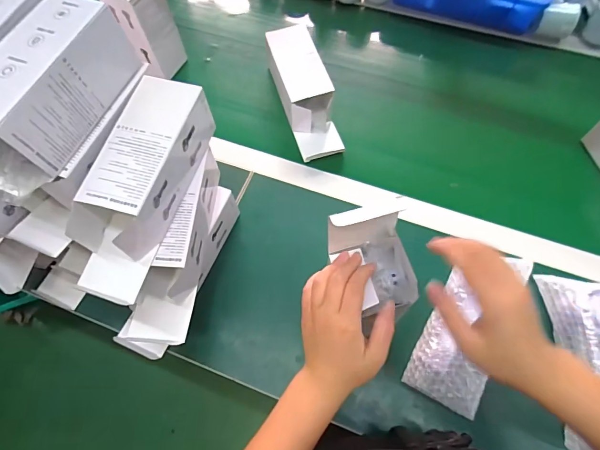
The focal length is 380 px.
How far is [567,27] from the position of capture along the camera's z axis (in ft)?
2.264

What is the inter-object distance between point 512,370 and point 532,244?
1.148ft

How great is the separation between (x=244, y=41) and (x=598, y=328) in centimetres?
73.9

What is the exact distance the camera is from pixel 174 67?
0.710 meters

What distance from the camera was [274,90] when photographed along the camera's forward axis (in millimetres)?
712

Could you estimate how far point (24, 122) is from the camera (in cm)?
32.8

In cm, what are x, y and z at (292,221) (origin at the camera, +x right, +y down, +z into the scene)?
(-1.2, -0.5, 57.4)

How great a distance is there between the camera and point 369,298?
36.1cm

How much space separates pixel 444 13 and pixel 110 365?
1.459m

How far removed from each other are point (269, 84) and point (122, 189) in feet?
1.449

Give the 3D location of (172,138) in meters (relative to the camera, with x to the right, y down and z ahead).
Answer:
(-0.130, -0.089, 0.387)

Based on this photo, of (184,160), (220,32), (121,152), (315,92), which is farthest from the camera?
(220,32)

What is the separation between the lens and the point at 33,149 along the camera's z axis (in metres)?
0.340

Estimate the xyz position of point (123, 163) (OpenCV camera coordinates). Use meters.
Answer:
(-0.174, -0.061, 0.373)

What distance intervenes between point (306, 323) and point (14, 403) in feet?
4.549

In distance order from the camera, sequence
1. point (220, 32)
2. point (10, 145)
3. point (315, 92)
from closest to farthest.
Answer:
point (10, 145), point (315, 92), point (220, 32)

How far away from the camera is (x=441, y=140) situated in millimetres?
608

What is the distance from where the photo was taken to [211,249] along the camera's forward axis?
53.0cm

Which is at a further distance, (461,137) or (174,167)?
(461,137)

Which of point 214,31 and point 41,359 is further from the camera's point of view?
point 41,359

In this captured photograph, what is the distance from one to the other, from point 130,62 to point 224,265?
286mm

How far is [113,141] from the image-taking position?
38.8cm

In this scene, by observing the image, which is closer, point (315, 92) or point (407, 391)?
point (407, 391)
